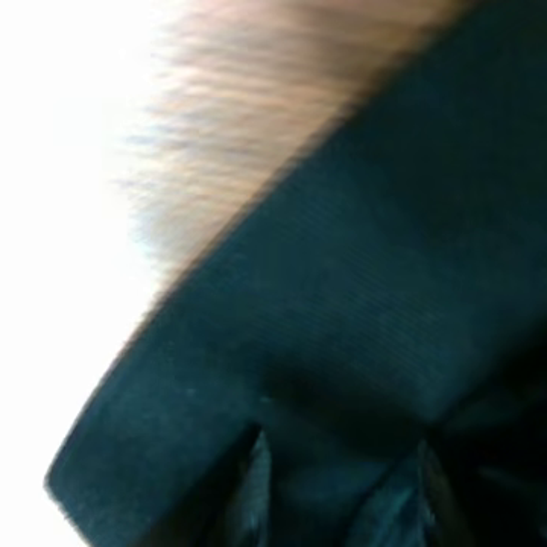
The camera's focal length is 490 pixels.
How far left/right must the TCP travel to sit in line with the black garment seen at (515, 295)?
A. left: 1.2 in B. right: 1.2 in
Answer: B.
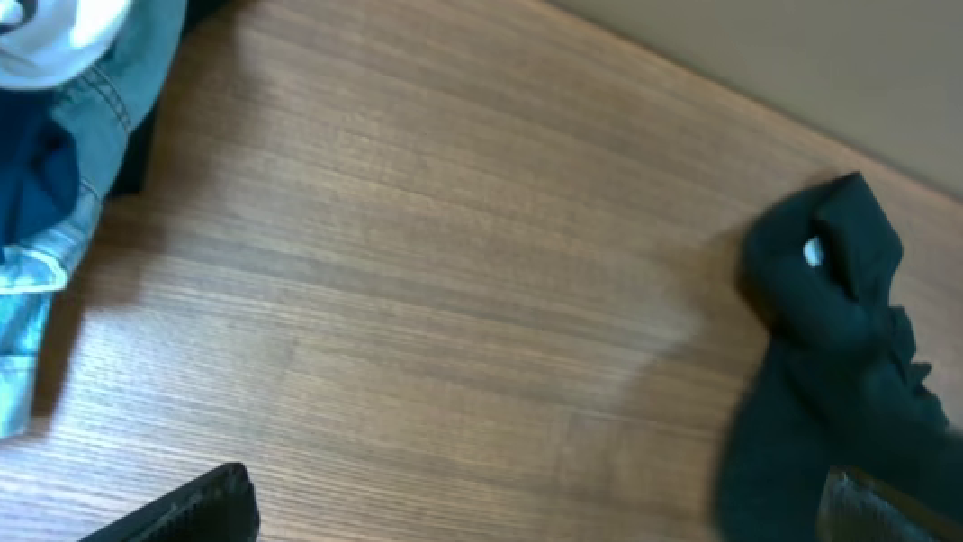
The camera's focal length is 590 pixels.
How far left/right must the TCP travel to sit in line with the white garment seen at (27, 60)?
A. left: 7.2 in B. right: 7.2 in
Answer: A.
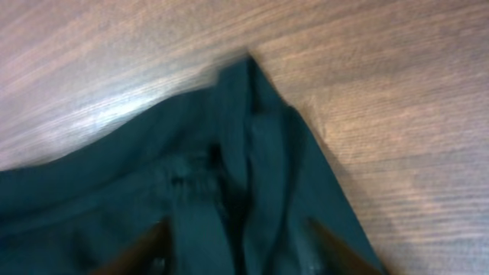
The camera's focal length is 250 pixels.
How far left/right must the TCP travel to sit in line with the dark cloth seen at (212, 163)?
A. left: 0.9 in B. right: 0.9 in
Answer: A.
